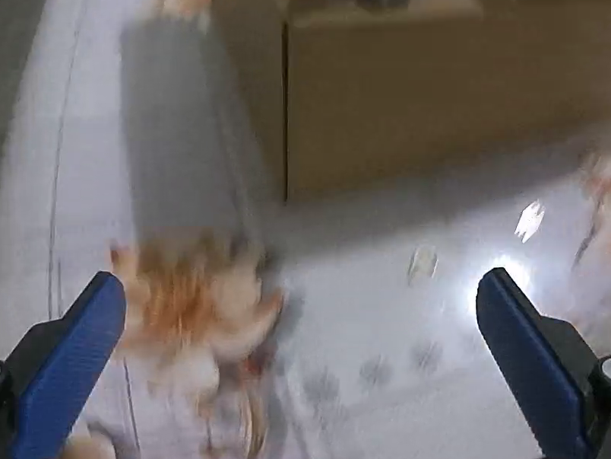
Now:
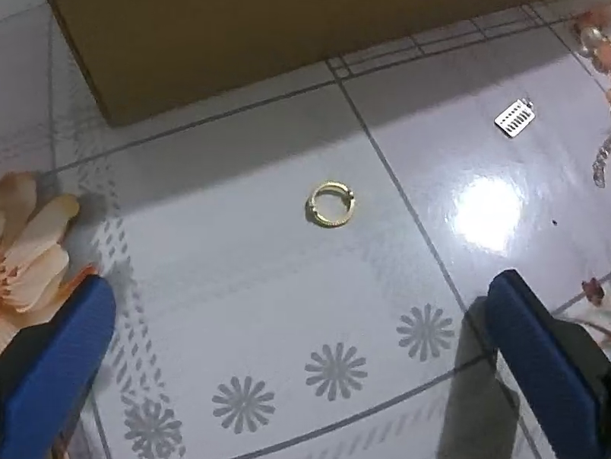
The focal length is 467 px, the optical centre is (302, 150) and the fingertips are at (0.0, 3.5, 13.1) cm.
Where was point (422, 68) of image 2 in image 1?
[478, 182]
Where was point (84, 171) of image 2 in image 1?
[264, 232]
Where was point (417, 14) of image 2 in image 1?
[478, 147]
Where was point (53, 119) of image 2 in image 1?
[236, 195]
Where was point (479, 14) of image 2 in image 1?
[515, 147]
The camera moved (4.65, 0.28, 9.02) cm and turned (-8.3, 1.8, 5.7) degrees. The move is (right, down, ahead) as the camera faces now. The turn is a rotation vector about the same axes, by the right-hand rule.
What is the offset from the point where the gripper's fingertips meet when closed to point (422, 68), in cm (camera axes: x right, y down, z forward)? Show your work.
Match in image 1: (478, 182)
Lens distortion: too large to triangulate
Depth by eye: about 16.0 cm
Right of the camera: about 4.3 cm
Down from the camera: about -2.9 cm
Offset = (right, down, depth) - fingertips = (4.3, -2.9, 16.0) - (0.0, 3.5, 13.1) = (4.3, -6.4, 2.9) cm
If I closed now, would that point be between the fingertips? no
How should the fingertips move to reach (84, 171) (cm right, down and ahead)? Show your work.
Match in image 1: (264, 232)
Lens distortion: too large to triangulate
Depth by eye: about 13.6 cm
Right of the camera: about -6.9 cm
Down from the camera: about 0.7 cm
Offset = (right, down, depth) - fingertips = (-6.9, 0.7, 13.6) - (0.0, 3.5, 13.1) = (-6.9, -2.8, 0.5) cm
If I closed now, would that point be between the fingertips? no
